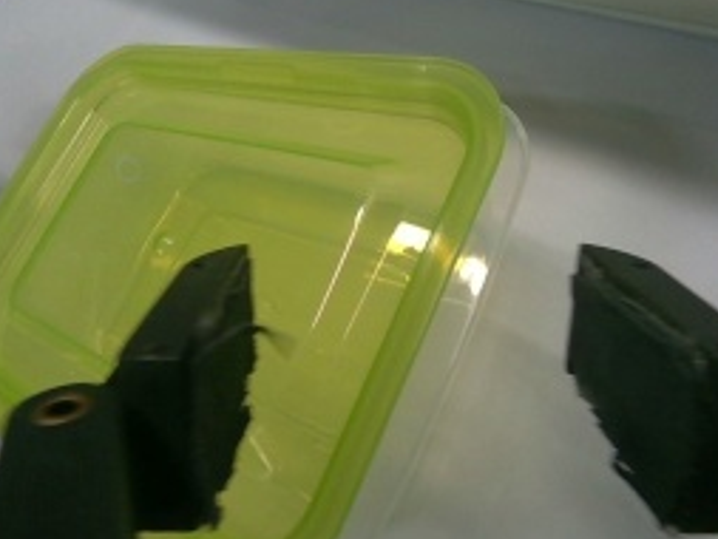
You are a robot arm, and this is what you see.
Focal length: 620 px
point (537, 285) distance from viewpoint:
15.2 centimeters
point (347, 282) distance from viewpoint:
17.7 centimeters
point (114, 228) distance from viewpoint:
23.2 centimeters
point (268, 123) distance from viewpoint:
21.7 centimeters
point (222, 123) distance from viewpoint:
22.7 centimeters
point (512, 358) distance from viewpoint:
14.8 centimeters
